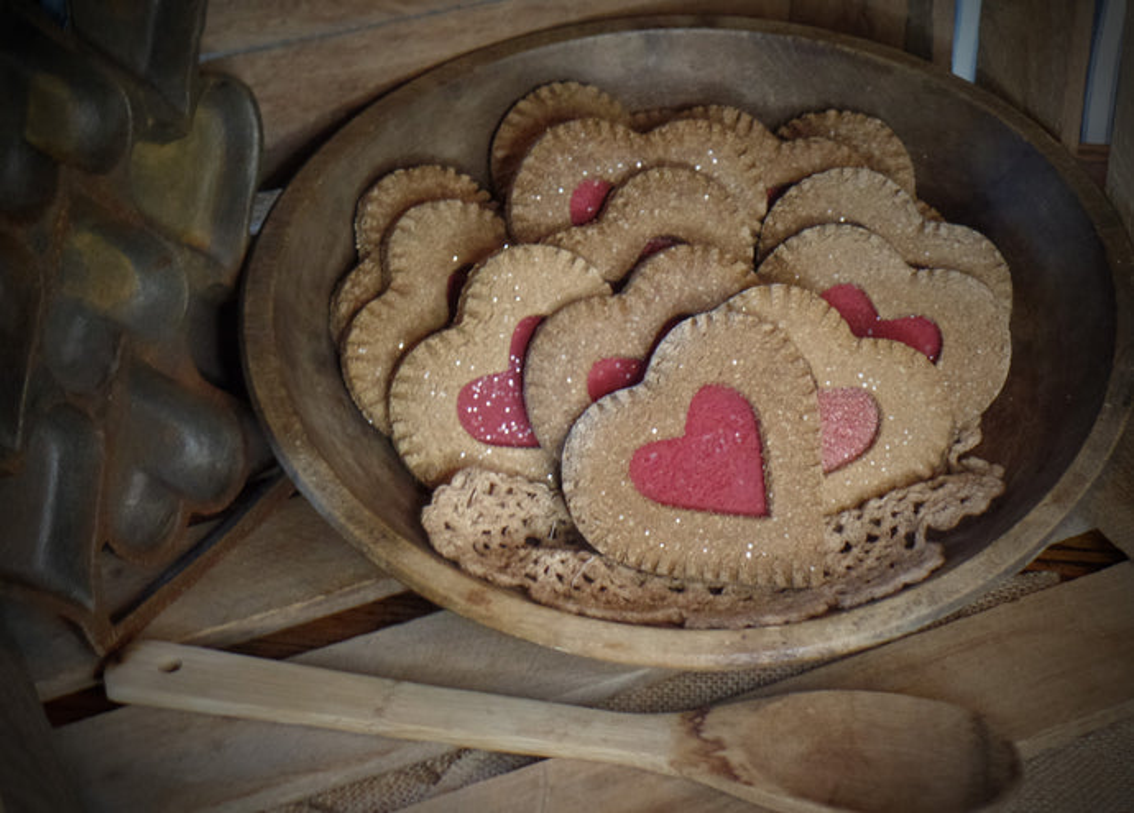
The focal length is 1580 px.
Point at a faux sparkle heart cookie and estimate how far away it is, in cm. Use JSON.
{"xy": [707, 460], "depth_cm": 48.6}
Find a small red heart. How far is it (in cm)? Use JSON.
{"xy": [707, 459], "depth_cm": 48.6}
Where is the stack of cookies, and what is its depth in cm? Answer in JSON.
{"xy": [679, 358], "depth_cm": 48.5}
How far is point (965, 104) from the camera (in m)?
0.544
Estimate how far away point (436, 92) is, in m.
0.546
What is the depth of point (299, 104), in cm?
54.8
